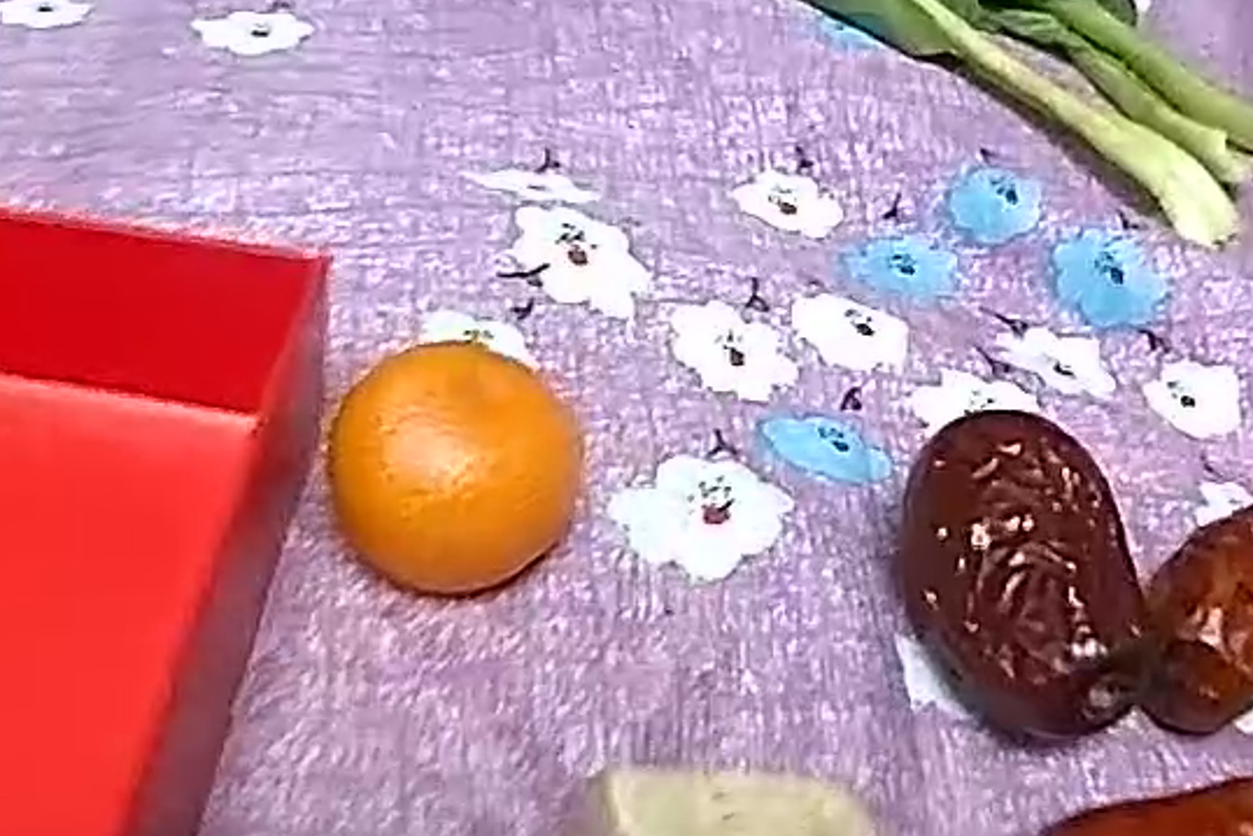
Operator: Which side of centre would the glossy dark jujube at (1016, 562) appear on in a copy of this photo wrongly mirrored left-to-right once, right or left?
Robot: left
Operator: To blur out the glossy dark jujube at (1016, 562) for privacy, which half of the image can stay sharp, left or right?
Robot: left
